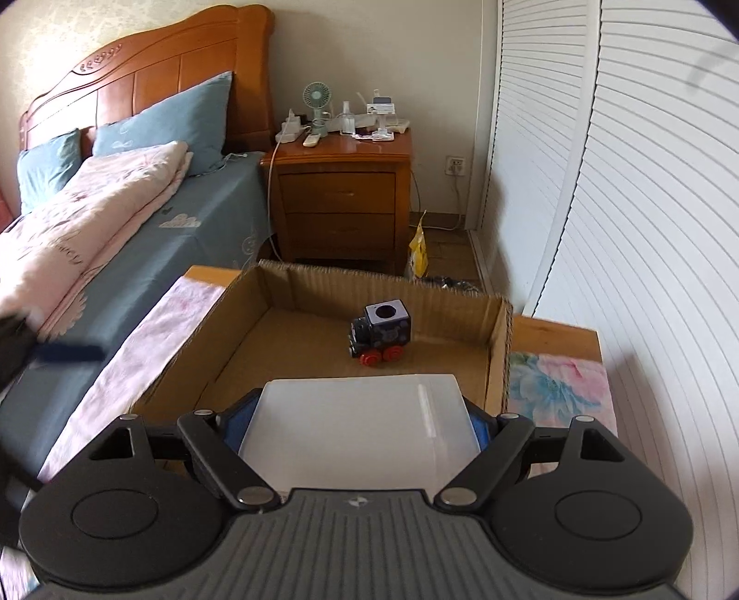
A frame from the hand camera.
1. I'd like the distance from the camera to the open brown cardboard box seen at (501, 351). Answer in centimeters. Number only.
25.1
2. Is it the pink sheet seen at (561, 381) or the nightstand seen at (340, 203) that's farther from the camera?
nightstand
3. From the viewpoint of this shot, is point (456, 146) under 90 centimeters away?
nope
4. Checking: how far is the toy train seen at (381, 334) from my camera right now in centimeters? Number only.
28.8
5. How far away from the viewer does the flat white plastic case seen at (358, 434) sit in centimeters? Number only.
10.5
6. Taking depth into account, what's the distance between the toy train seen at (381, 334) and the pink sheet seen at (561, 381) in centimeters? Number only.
18.7
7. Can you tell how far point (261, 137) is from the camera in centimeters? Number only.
108.5
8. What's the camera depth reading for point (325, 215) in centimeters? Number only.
111.9
